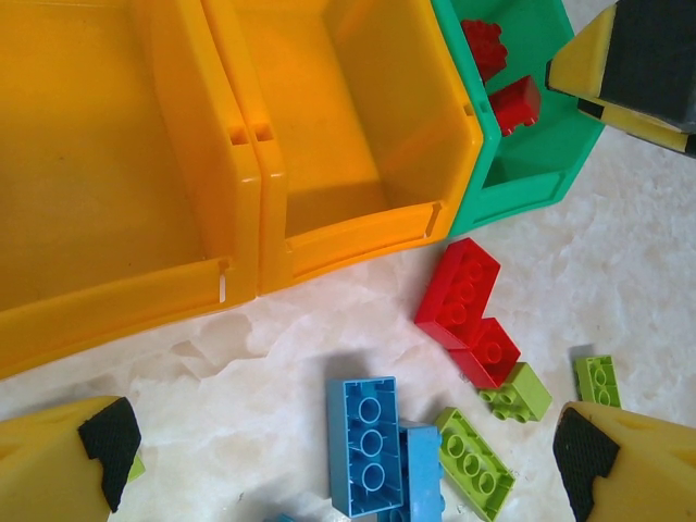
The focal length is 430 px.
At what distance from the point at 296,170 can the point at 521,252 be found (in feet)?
0.619

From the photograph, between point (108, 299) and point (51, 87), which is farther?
point (51, 87)

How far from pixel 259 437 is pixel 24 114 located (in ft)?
0.616

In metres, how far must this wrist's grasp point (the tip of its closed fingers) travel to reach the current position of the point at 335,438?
0.137

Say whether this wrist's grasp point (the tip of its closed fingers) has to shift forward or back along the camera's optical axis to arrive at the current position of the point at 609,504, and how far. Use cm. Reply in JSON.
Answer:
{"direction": "back", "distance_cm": 1.8}

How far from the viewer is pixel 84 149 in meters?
0.201

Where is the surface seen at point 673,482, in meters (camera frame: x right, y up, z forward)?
(0.048, -0.032, 0.062)

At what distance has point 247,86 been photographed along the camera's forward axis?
0.158 m

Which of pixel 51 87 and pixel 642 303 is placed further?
pixel 642 303

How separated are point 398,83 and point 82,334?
7.91 inches

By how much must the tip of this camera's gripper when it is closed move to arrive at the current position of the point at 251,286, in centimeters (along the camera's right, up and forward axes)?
(-4.0, 2.5, 9.4)

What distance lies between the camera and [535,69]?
296mm

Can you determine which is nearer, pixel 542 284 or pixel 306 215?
pixel 306 215

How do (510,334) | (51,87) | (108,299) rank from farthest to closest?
(510,334) > (51,87) > (108,299)

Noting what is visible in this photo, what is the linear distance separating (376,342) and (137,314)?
0.136 m

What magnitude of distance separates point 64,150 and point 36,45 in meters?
0.054

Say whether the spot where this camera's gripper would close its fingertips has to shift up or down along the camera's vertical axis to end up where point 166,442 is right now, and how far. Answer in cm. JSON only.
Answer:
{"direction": "down", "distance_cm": 4.7}

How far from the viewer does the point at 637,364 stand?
1.206ft

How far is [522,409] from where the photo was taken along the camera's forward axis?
0.858 feet

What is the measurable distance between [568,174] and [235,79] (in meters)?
0.241

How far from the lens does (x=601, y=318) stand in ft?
1.174

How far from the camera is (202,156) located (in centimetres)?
17.8

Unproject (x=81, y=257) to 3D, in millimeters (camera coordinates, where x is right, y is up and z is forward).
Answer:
(-118, 3, 192)

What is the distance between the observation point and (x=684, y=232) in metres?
0.454

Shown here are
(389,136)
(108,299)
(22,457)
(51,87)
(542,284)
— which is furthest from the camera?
(542,284)

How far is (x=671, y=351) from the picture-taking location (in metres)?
0.396

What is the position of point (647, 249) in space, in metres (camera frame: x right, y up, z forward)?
(0.300, 0.015, 0.413)
